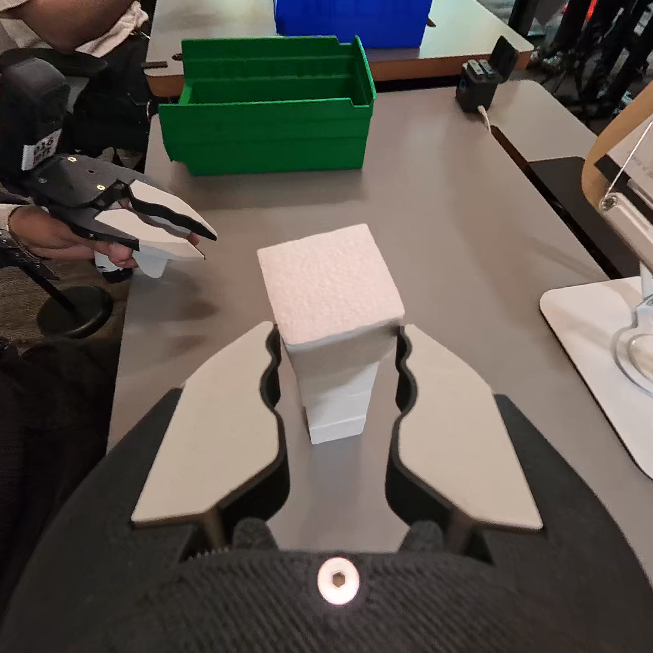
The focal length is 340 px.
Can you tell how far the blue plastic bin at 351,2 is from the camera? Estimated at 64.0 centimeters.
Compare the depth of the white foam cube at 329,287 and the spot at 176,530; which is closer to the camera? The closer one is the spot at 176,530.
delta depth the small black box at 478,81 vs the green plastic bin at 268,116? Just about 13.3 centimeters.
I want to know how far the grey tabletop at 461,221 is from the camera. Roughly 47.5 centimeters from the viewpoint.
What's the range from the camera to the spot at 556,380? Depth: 33.7 centimeters.
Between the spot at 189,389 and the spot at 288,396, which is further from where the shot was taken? The more distant is the spot at 288,396.
